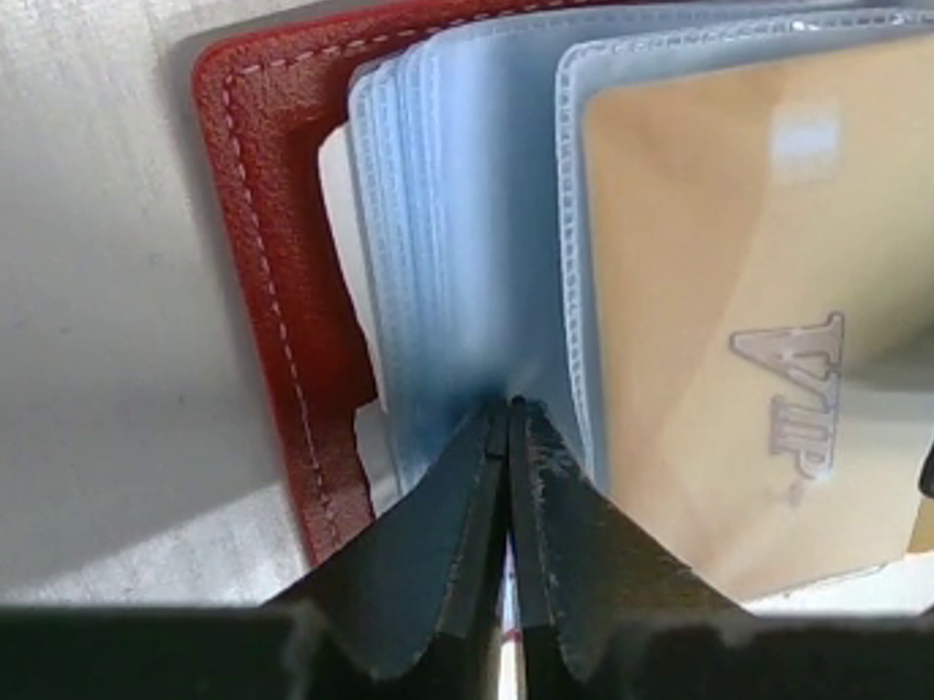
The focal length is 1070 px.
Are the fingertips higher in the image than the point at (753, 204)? No.
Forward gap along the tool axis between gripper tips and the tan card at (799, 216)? 0.005 metres.
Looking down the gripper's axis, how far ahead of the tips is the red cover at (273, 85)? 0.009 metres.
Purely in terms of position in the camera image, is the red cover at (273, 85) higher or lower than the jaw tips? Higher.
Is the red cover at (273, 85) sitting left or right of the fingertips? Left.
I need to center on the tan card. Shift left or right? Right.
